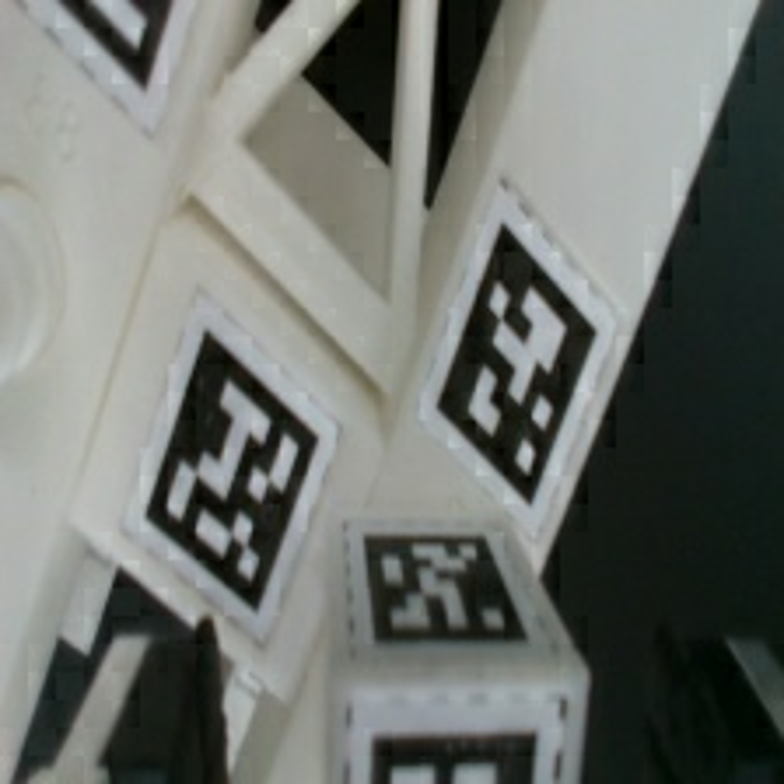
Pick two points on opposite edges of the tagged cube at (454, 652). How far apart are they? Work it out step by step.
True span ~ 2.9 cm
Opposite edges: (334, 652), (575, 652)
Span in pixels = 575 - 334 = 241 px
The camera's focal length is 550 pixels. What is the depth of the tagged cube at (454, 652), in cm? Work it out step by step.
Distance from the camera = focal length * true span / span in pixels = 550 * 2.9 / 241 = 6.6 cm
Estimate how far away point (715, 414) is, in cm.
20.6
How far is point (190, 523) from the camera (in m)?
0.094
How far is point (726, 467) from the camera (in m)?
0.210
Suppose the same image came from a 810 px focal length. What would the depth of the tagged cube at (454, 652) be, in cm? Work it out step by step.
Distance from the camera = focal length * true span / span in pixels = 810 * 2.9 / 241 = 9.7 cm
